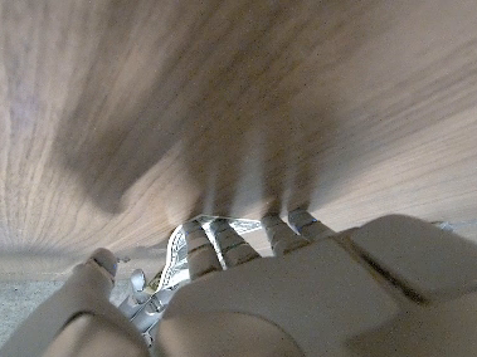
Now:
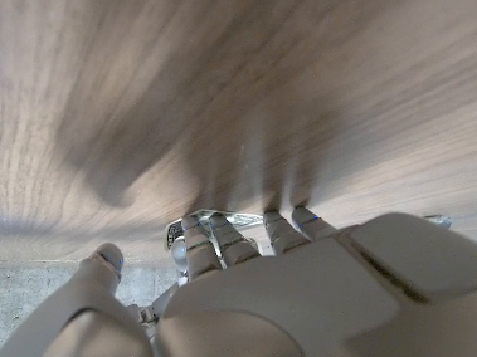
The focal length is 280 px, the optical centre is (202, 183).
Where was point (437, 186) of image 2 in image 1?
[434, 192]
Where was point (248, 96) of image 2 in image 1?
[252, 112]
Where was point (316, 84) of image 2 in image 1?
[312, 101]
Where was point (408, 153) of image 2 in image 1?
[402, 161]
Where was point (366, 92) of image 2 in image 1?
[358, 107]
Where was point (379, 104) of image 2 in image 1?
[370, 118]
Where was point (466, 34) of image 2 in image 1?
[440, 57]
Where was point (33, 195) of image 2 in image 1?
[50, 206]
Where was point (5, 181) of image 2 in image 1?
[26, 193]
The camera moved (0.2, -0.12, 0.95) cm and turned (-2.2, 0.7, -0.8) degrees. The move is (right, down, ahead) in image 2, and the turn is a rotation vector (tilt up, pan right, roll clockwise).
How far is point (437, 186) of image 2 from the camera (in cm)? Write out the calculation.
Same point in image 1: (434, 192)
Lens distortion: small
Without the rotation = (434, 192) rotated by (2.2, -0.7, 0.8) degrees = (428, 184)
Shift in x = 428 − 437 = -9 px, too small to triangulate
Depth by eye ≈ 18.0 cm
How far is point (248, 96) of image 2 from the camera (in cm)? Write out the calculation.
Same point in image 1: (252, 112)
Lens distortion: small, but non-square pixels can throw off triangulation
Depth by eye ≈ 8.1 cm
